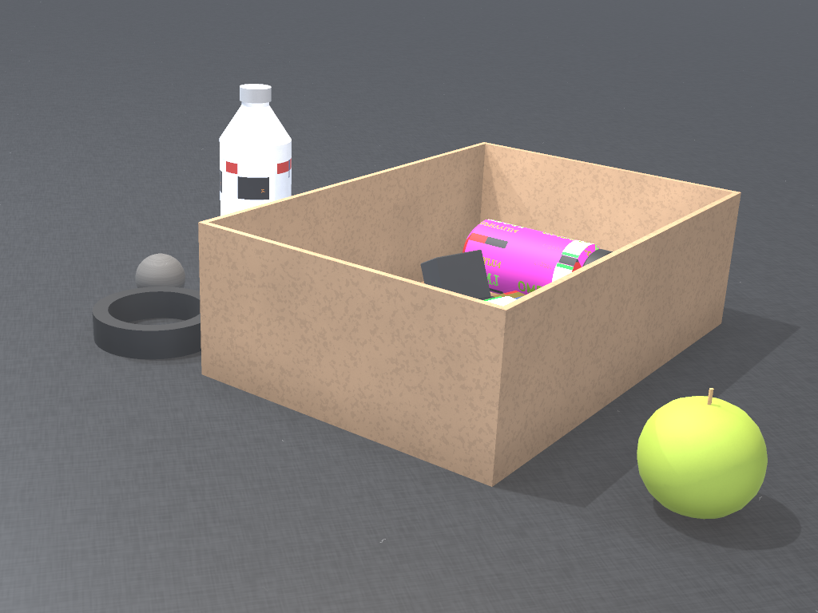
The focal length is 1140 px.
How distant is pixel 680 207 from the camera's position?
100.4 centimetres

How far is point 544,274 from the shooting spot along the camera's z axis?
957 mm

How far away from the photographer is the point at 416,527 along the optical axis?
0.676m

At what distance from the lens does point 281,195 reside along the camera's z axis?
1.100m

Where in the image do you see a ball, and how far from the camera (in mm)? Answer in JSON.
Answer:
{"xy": [160, 272], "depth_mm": 978}

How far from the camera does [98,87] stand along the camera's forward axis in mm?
1936

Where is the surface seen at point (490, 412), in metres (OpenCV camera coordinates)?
(0.051, 0.066, 0.710)

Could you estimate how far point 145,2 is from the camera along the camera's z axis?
122.96 inches

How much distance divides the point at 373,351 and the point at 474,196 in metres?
0.394

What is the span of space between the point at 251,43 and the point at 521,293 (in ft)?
5.501

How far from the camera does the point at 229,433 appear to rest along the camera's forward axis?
0.777 metres

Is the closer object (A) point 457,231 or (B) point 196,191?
(A) point 457,231

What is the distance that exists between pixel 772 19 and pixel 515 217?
2631mm

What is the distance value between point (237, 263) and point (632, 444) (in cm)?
30.3

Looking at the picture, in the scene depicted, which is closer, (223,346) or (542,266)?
(223,346)

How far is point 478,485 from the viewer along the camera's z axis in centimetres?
72.6

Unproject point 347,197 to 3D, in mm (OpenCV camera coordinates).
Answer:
(-51, -91, 950)

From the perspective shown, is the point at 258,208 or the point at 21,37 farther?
the point at 21,37
